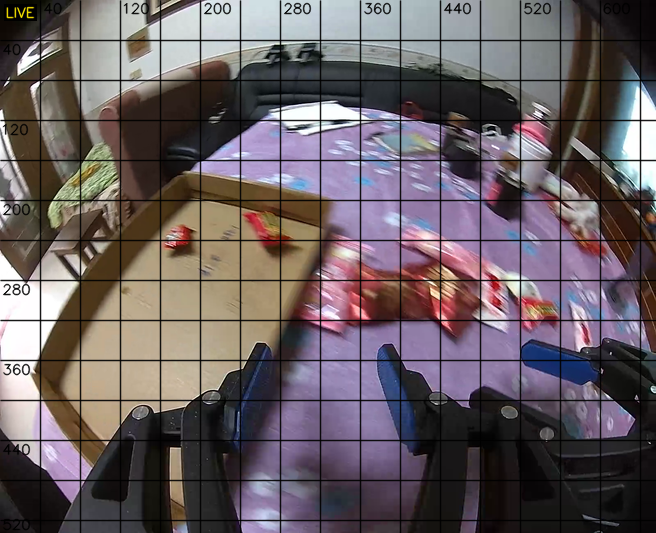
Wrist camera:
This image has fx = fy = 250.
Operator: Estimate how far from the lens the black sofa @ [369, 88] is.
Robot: 41.3 in.
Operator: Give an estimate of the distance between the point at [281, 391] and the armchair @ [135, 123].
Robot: 51.4 in.
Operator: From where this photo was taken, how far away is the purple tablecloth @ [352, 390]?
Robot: 6.6 in.
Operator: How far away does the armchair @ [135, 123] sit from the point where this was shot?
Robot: 29.2 in.
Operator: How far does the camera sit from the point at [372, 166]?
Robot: 14.0 in.
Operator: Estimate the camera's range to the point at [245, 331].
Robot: 7.4 in.
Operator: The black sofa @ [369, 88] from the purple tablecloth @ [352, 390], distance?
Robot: 56.8 in.
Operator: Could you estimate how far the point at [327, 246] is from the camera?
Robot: 9.0 in.
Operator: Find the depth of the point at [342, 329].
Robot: 7.7 in.
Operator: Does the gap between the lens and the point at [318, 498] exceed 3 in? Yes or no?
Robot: Yes.
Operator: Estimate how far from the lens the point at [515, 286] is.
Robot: 8.3 in.
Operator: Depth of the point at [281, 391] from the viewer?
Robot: 6.5 in.
